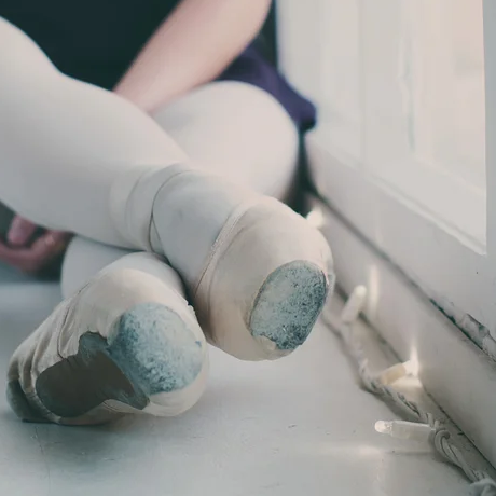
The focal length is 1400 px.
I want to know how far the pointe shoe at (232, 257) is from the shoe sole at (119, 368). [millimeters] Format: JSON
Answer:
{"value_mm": 111}
